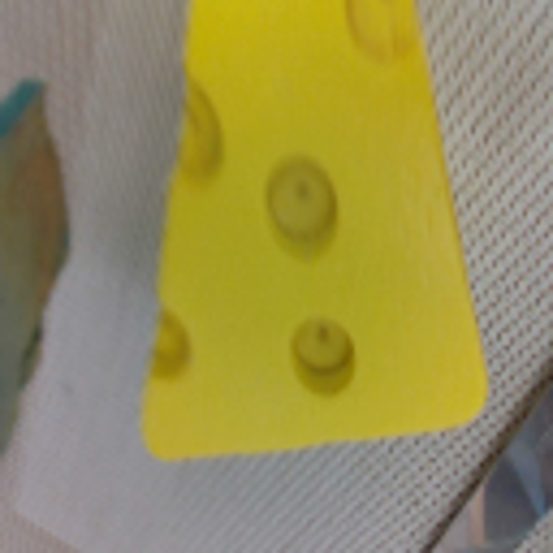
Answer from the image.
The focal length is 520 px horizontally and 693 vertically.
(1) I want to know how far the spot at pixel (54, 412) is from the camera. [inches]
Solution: 4.4 inches
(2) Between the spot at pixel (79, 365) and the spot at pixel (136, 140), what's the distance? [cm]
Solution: 3.8 centimetres
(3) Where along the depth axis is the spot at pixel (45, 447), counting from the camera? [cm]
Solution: 11.4 centimetres
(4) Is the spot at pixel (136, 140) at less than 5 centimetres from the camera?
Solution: nope
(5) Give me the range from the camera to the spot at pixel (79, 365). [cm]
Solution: 10.7 centimetres
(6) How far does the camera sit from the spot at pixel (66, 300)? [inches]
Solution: 4.0 inches
